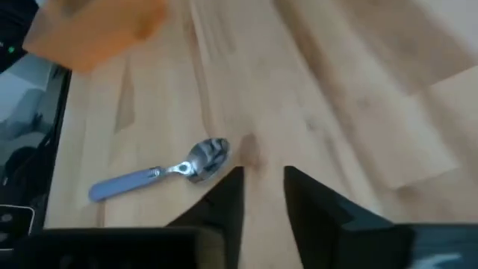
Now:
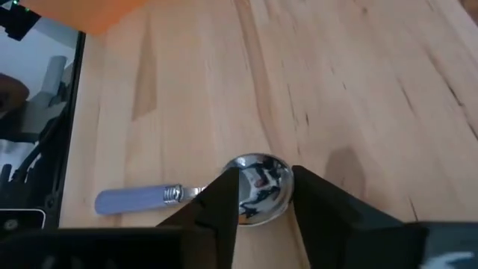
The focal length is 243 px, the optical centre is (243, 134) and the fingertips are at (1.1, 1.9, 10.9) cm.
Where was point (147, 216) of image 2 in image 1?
[126, 198]
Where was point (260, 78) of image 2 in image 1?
[204, 96]
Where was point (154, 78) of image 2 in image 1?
[133, 100]
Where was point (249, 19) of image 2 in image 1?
[198, 62]
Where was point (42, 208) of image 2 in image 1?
[31, 207]
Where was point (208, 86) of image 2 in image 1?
[171, 103]
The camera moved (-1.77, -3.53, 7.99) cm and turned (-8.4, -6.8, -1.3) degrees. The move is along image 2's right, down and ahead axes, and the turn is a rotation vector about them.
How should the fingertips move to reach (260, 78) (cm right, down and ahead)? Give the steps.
Match in image 1: (204, 96)
Lens distortion: small
Corrected for the turn = (204, 96) rotated by (8.4, 6.8, 1.3) degrees = (234, 58)
Shift in x = 234 - 260 = -26 px
Pixels from centre = 234 - 243 = -9 px
Depth = (focal length * move right - pixels from centre * move ahead) / shift = (243 * (-1.77) - (-9) * 7.99) / (-26) = (-430.11 - (-71.91)) / (-26) = -358.2 / (-26) = 13.8 cm
Right of the camera = (x - centre x) * depth / focal length = (260 - 243) * 13.8 / 243 = 1.0 cm
Down from the camera = (y - centre y) * depth / focal length = (78 - 134) * 13.8 / 243 = -3.2 cm
From the fingertips = (right, down, depth) - fingertips = (1.0, -3.2, 13.8) - (1.1, 1.9, 10.9) = (-0.1, -5.1, 2.9) cm
Between the fingers? no
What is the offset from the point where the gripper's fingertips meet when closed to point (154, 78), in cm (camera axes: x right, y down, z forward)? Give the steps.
Match in image 1: (133, 100)
Lens distortion: small
Corrected for the turn = (133, 100) rotated by (8.4, 6.8, 1.3) degrees = (164, 63)
Shift in y = 63 - 78 = -15 px
Pixels from centre = 63 - 134 = -71 px
Depth = (focal length * move down - pixels from centre * move ahead) / shift = (243 * (-3.53) - (-71) * 7.99) / (-15) = (-857.79 - (-567.29)) / (-15) = -290.5 / (-15) = 19.4 cm
Right of the camera = (x - centre x) * depth / focal length = (154 - 243) * 19.4 / 243 = -7.1 cm
Down from the camera = (y - centre y) * depth / focal length = (78 - 134) * 19.4 / 243 = -4.5 cm
From the fingertips = (right, down, depth) - fingertips = (-7.1, -4.5, 19.4) - (1.1, 1.9, 10.9) = (-8.2, -6.4, 8.5) cm
Between the fingers? no
